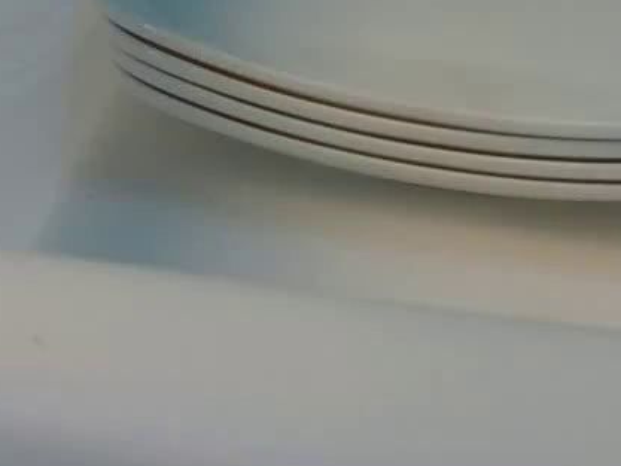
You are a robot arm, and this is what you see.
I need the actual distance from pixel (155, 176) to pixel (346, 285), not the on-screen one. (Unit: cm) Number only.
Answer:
7.7
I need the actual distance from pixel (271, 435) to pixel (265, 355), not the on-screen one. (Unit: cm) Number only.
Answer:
1.2
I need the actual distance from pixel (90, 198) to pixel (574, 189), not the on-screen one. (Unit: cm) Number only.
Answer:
14.5
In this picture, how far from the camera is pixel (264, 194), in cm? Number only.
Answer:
41.9
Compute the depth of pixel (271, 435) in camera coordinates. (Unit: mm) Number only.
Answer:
145
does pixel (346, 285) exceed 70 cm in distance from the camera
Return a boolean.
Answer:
false
